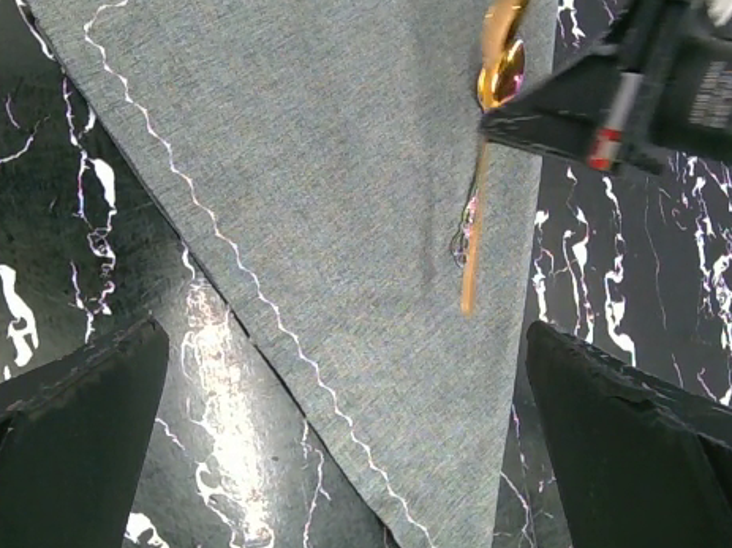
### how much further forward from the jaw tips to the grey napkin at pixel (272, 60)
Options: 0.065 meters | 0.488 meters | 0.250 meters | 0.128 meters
0.250 meters

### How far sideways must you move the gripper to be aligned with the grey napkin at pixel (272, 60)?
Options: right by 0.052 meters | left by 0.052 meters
left by 0.052 meters

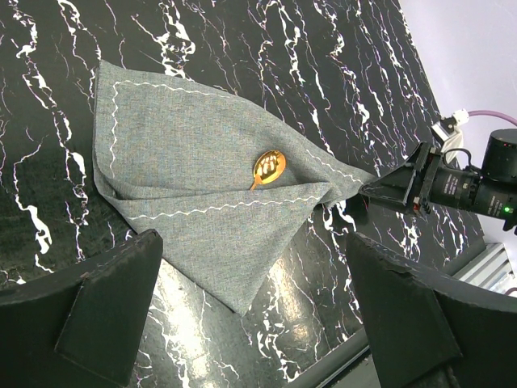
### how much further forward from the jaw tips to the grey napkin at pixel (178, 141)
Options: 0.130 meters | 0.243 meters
0.243 meters

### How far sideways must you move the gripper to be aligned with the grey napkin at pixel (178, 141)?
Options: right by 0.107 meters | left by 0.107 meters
left by 0.107 meters

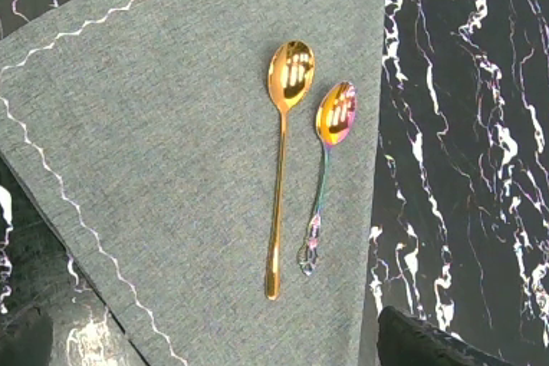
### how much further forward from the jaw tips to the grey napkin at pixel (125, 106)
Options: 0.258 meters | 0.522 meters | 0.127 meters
0.258 meters

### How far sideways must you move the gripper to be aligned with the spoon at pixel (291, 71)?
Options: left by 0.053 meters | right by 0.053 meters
right by 0.053 meters

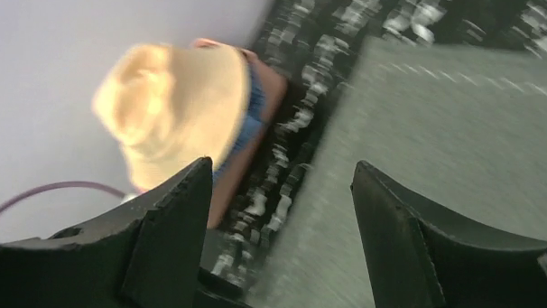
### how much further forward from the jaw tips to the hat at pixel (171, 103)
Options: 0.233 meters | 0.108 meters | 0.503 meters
0.233 meters

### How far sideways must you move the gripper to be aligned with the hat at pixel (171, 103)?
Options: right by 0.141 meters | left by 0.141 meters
left by 0.141 meters

